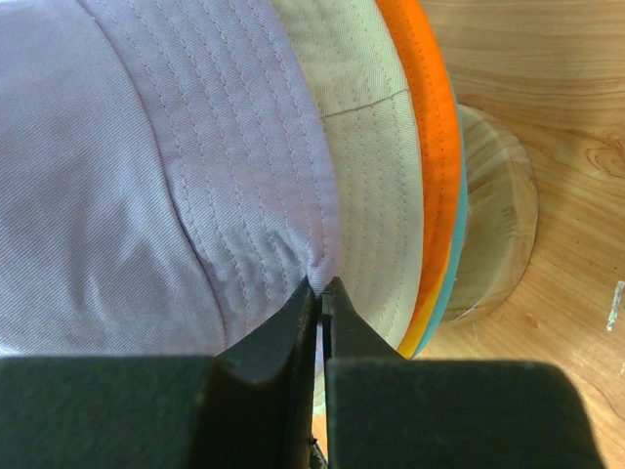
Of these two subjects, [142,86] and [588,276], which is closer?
[142,86]

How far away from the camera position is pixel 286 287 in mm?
135

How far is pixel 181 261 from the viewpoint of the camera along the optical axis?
126mm

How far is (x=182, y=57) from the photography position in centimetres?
12.4

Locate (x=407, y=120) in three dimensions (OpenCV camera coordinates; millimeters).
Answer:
(33, -39, 140)

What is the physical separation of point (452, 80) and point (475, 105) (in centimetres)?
3.1

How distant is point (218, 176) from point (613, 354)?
20.4cm

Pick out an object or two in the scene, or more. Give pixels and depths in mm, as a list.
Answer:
- beige hat [370,166]: 141 mm

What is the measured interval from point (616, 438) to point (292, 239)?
0.636 ft

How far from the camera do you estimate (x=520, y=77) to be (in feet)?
0.807

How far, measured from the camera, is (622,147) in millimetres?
195

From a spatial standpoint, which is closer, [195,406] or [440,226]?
[195,406]

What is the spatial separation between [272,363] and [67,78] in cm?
10.2

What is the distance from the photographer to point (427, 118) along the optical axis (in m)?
0.145

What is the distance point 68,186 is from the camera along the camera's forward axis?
122 millimetres

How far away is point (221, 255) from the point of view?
0.419ft

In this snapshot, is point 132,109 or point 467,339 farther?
point 467,339

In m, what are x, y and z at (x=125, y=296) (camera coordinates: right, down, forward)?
(-0.054, 0.018, 0.126)
